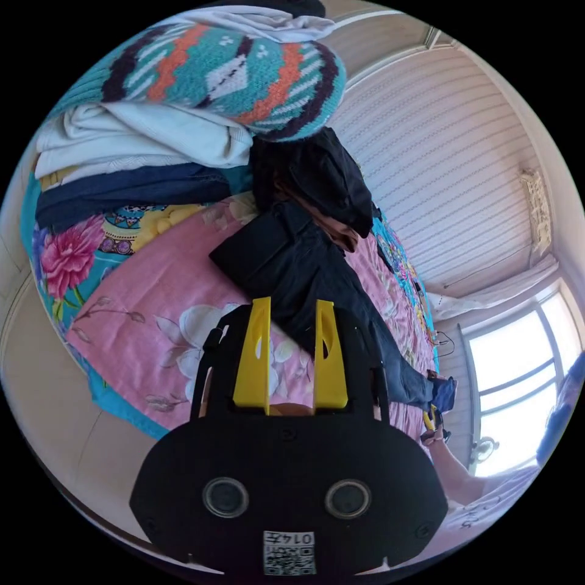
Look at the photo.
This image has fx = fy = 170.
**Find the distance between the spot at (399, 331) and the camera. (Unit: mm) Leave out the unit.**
596

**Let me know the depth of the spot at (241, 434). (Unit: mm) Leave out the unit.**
44

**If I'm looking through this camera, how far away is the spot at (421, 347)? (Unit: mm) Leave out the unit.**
779

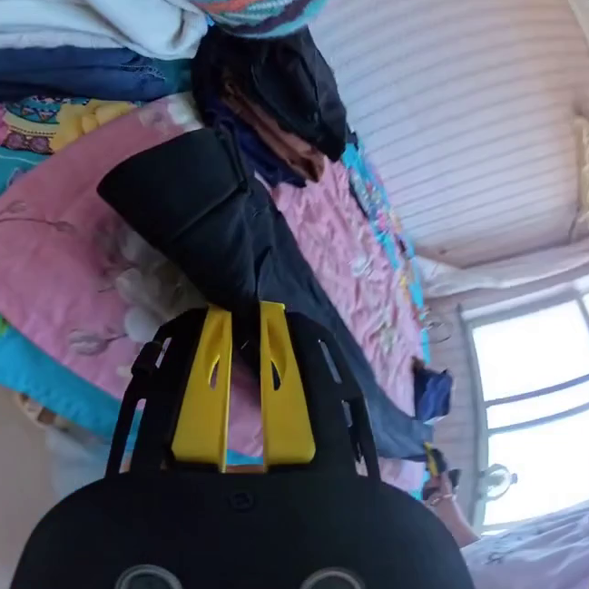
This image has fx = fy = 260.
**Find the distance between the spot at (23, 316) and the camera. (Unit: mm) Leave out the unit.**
109

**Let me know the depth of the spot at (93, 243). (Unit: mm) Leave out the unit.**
150

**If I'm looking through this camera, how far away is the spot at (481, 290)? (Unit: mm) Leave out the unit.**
2138

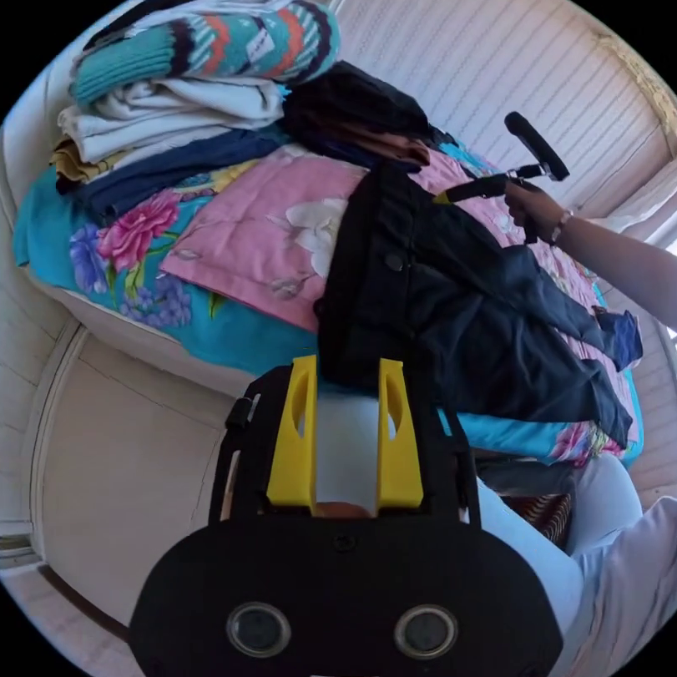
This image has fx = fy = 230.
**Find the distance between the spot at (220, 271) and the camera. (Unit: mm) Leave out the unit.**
198

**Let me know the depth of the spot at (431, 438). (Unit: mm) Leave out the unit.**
74

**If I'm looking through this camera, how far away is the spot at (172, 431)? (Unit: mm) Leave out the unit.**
570

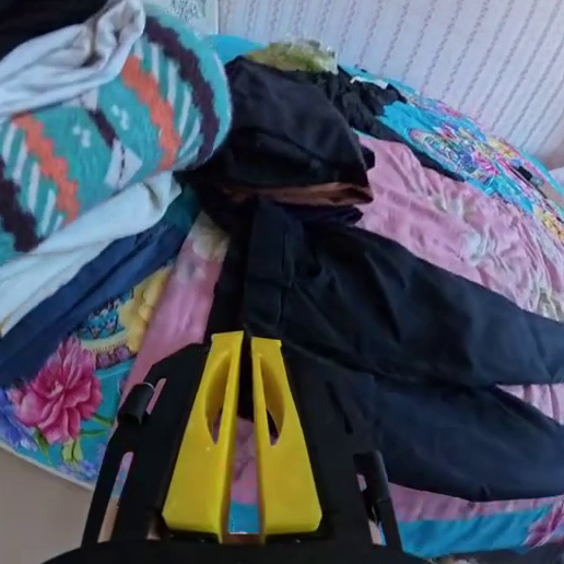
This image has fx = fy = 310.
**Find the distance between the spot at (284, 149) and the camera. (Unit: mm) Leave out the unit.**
338

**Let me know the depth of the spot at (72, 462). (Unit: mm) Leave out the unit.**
239

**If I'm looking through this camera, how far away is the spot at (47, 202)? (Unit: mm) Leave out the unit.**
166

